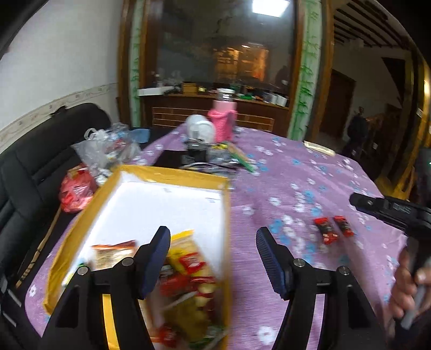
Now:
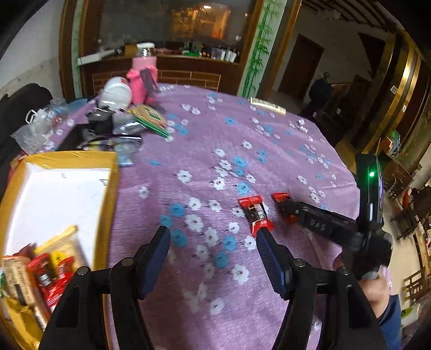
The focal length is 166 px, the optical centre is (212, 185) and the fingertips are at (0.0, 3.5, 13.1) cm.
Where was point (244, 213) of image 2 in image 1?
[319, 228]
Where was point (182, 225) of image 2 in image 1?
[283, 233]
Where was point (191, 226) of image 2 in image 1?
[288, 234]
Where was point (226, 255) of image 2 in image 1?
[310, 255]
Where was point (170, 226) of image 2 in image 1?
[276, 232]
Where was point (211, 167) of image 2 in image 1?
[293, 196]
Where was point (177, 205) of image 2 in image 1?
[277, 219]
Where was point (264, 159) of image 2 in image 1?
[324, 192]
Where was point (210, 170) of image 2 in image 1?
[293, 198]
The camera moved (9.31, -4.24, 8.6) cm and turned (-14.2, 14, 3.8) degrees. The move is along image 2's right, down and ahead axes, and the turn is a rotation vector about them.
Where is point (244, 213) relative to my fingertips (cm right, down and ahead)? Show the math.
Same point in image 1: (319, 228)
Lens distortion: too large to triangulate
Estimated depth ≈ 24.5 cm
Right of the camera ≈ 4.9 cm
Down from the camera ≈ 4.2 cm
From the fingertips = (right, down, depth) - fingertips = (4.9, 4.2, 24.5) - (0.0, 3.5, 13.1) = (4.9, 0.7, 11.4) cm
If I closed now, would that point be between the fingertips? no
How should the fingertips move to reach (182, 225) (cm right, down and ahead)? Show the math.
Same point in image 1: (283, 233)
Lens distortion: too large to triangulate
Estimated depth ≈ 19.7 cm
Right of the camera ≈ -3.7 cm
Down from the camera ≈ 4.9 cm
From the fingertips = (right, down, depth) - fingertips = (-3.7, 4.9, 19.7) - (0.0, 3.5, 13.1) = (-3.7, 1.4, 6.6) cm
If I closed now, would that point be between the fingertips? no
